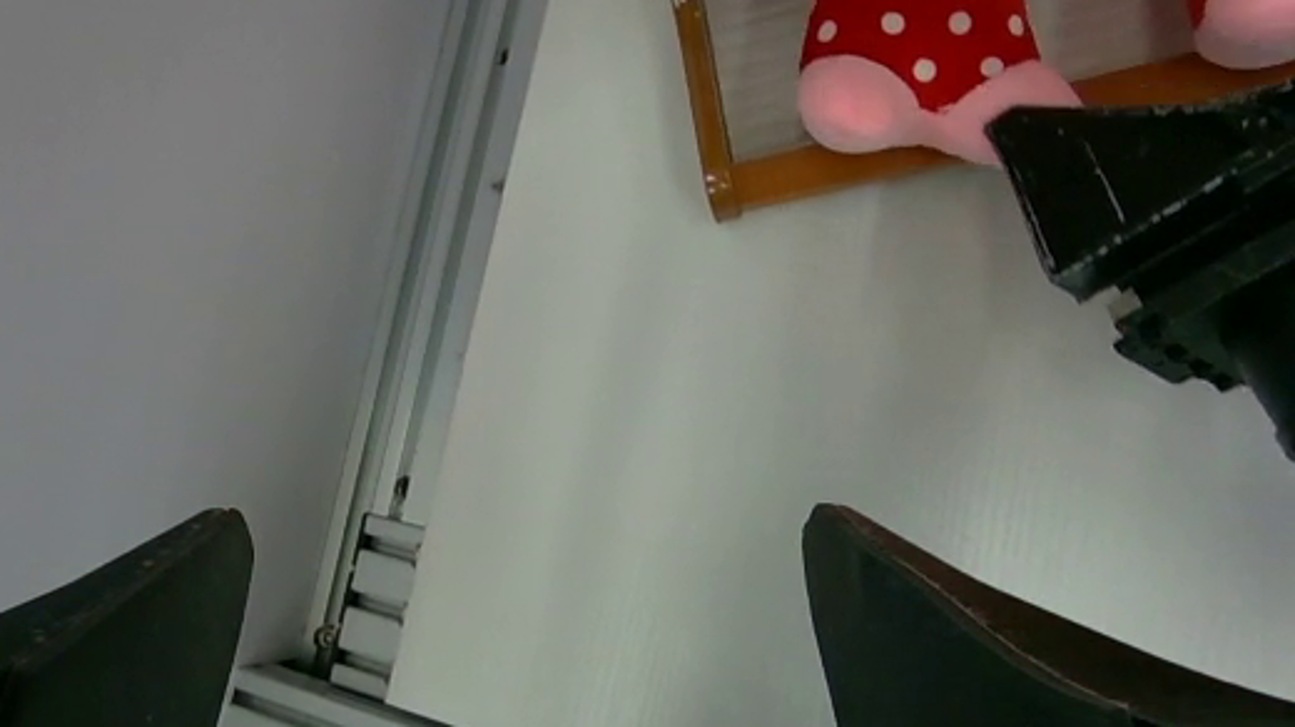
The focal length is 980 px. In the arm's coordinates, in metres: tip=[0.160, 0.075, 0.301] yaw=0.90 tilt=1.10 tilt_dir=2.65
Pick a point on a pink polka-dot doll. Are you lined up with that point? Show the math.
Pink polka-dot doll: at (920, 53)
Going straight down, the gripper lands at: (754, 572)
Offset right in the picture ≈ 0.078 m
Offset up in the picture ≈ 0.178 m
Picture right, in the arm's axes = (cos(yaw), sin(yaw)) = (cos(0.90), sin(0.90)) = (0.622, 0.783)
Picture up, in the arm's axes = (-sin(yaw), cos(yaw)) = (-0.783, 0.622)
Move = offset right × picture right + offset up × picture up = 0.078 × (0.622, 0.783) + 0.178 × (-0.783, 0.622) = (-0.091, 0.172) m
Goal = tip + move = (0.160, 0.075) + (-0.091, 0.172) = (0.069, 0.247) m
Distance to move = √((-0.091)² + 0.172²) = 0.195 m
Lined up (within 0.02 m)? 0.195 ≥ 0.02, so no
